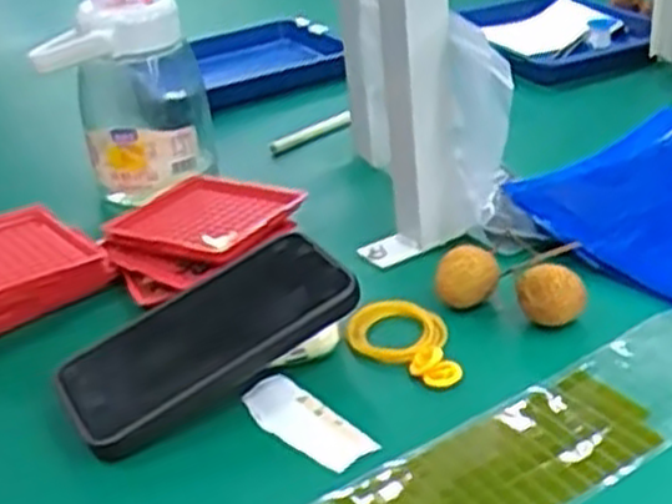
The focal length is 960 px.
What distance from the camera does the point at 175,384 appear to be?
479mm

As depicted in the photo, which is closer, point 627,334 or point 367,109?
point 627,334

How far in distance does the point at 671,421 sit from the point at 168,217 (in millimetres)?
353

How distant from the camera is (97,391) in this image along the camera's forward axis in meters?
0.49

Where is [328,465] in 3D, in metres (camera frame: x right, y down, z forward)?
(-0.004, 0.103, 0.464)

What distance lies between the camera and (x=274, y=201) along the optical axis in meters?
0.67

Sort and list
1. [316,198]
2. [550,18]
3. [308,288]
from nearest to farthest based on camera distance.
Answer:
1. [308,288]
2. [316,198]
3. [550,18]

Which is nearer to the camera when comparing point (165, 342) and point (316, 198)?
point (165, 342)

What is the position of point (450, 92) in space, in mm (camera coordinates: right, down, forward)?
(72, -99, 598)

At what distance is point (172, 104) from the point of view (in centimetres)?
80.6

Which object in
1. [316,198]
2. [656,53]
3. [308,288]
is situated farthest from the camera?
[656,53]

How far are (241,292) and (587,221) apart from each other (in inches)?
9.10

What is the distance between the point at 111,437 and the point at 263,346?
0.280 feet

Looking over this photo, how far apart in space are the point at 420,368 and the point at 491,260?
0.09 meters

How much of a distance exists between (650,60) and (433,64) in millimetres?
370

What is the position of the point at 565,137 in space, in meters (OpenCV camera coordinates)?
(0.191, -0.095, 0.797)

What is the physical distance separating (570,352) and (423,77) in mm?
185

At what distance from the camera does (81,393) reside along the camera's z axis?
49.1 cm

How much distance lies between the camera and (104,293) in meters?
0.60

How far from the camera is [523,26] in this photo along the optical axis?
1067mm

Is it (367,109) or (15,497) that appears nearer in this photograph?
(15,497)

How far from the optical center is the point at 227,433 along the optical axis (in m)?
0.48

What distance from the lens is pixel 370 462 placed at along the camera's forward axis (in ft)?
1.49
